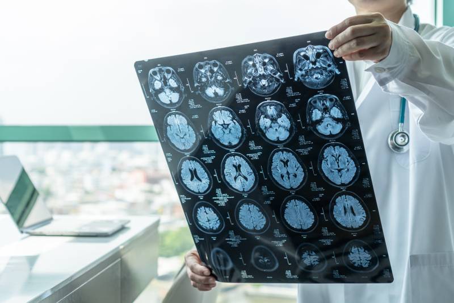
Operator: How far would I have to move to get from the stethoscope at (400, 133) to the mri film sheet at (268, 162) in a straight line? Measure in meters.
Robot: 0.297
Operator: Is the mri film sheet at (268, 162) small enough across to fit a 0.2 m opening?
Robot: No.
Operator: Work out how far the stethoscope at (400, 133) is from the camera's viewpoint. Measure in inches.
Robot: 47.7
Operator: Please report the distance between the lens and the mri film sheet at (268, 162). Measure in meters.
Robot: 1.076
